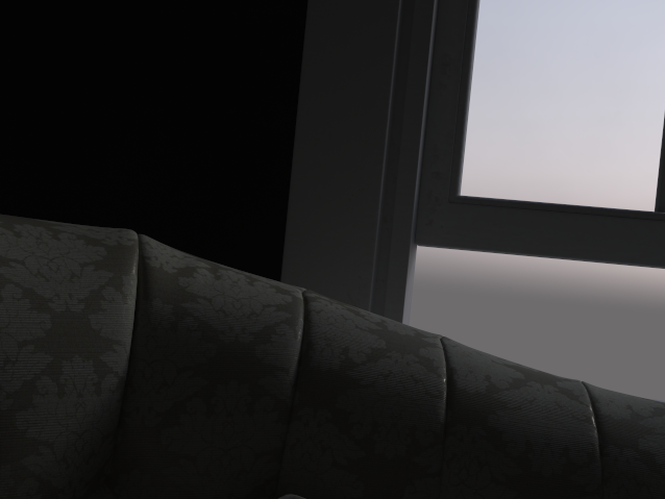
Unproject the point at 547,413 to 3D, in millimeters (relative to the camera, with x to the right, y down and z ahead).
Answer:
(289, 219, 1214)

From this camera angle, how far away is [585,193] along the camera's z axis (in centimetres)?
178

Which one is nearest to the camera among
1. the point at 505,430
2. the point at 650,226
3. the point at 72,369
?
the point at 72,369

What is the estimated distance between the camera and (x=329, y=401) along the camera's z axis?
3.90ft

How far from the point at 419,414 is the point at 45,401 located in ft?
1.50

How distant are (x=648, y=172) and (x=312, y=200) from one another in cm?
65

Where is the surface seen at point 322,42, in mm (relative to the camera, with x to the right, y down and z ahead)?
(-17, -394, 1797)

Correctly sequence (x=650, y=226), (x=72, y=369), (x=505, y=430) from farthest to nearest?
(x=650, y=226), (x=505, y=430), (x=72, y=369)

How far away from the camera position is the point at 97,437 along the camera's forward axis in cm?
113

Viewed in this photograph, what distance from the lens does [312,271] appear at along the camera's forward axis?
5.82 ft

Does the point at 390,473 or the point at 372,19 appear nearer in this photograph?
the point at 390,473

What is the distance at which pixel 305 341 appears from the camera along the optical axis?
125cm

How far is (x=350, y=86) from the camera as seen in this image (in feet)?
5.84

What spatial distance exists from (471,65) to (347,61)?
25 cm

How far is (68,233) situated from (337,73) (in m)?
0.72

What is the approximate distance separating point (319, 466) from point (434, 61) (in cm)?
95

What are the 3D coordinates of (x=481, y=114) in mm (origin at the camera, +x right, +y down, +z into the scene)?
(295, -268, 1833)

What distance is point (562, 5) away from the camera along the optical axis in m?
1.81

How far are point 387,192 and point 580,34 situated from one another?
485mm

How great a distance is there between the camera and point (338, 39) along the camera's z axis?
1791 mm

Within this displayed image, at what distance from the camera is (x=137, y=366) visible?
1.17 metres

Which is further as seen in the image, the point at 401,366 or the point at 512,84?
the point at 512,84

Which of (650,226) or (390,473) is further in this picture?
(650,226)
